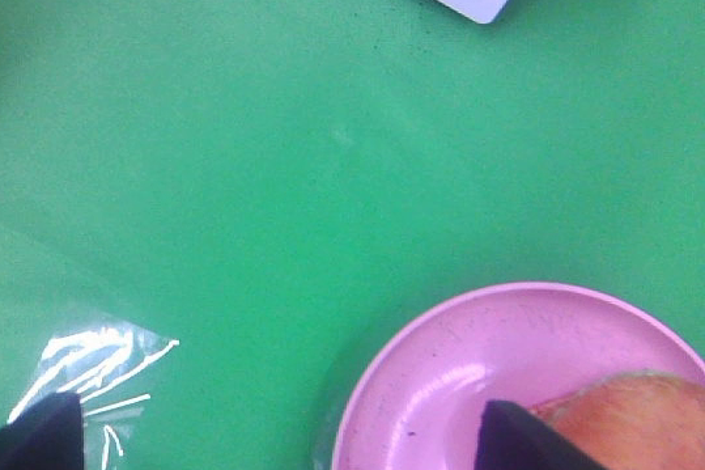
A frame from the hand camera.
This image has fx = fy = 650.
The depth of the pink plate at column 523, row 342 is 34.6 cm.
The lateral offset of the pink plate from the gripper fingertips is 12.9 cm to the right.
